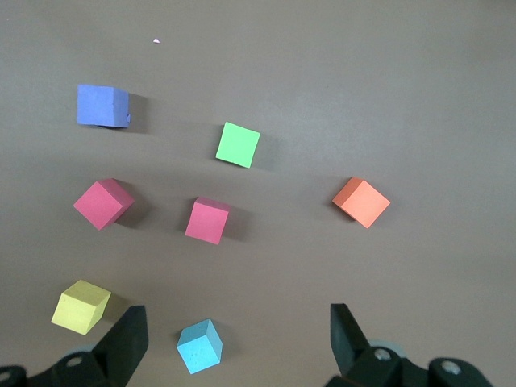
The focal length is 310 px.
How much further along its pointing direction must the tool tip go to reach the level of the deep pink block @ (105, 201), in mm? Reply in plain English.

The approach-axis offset between the TCP and the deep pink block @ (105, 201) is 355 mm.

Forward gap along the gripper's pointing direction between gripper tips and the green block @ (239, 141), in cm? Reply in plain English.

The forward offset of the green block @ (239, 141) from the gripper's fingertips along the tool axis is 35.2 cm.

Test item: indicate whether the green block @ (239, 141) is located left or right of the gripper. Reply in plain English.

For alignment with the green block @ (239, 141), the direction of travel is left.

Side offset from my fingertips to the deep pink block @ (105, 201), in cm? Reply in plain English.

The lateral move that lines the hand up with the deep pink block @ (105, 201) is 24.1 cm to the left.

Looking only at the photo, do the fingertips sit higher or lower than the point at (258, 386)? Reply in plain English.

The fingertips are higher in the photo.

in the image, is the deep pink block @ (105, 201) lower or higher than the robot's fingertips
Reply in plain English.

In the image, the deep pink block @ (105, 201) appears higher than the robot's fingertips.

